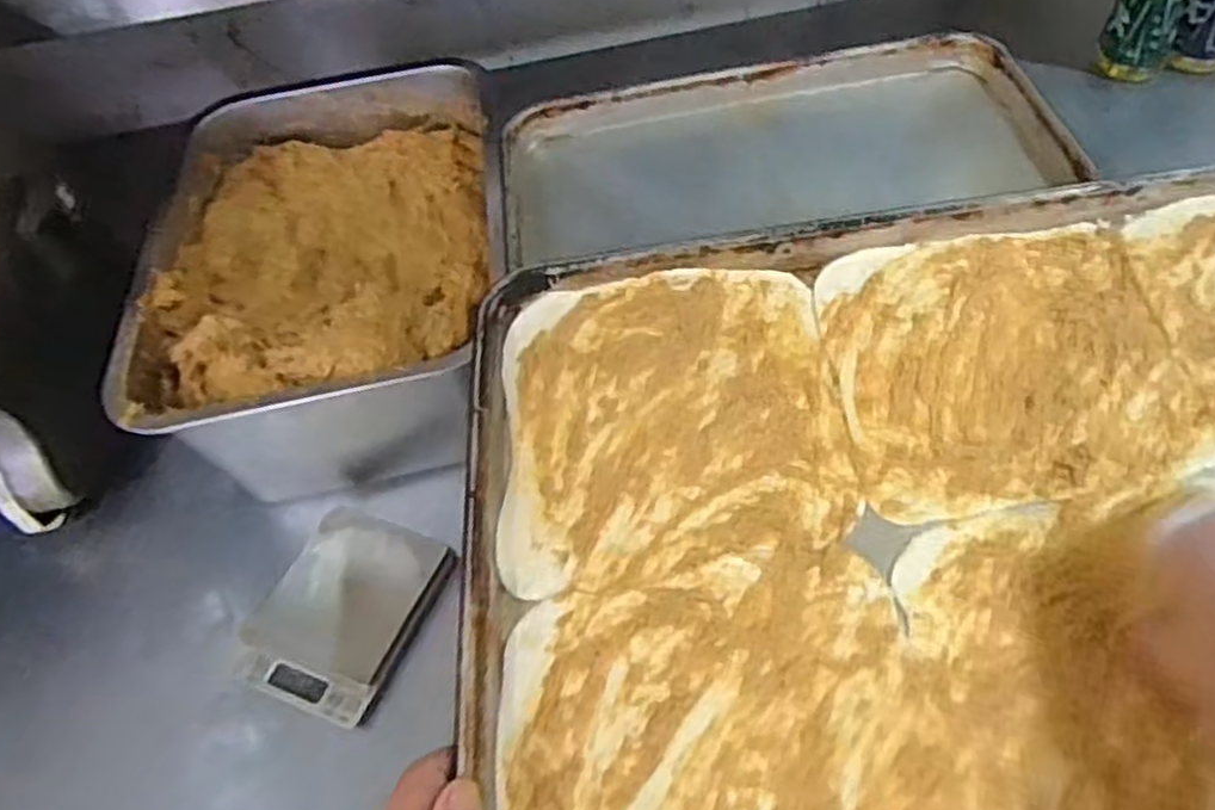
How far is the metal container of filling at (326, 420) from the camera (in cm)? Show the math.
Opposite edges: (293, 87), (293, 501)
Physical span ≈ 33.8 cm
Span in the image = 501 - 87 = 414 px
Focal length ≈ 870 px
Distance = focal length · physical span / span in the image = 870 · 33.8 / 414 = 71.0 cm
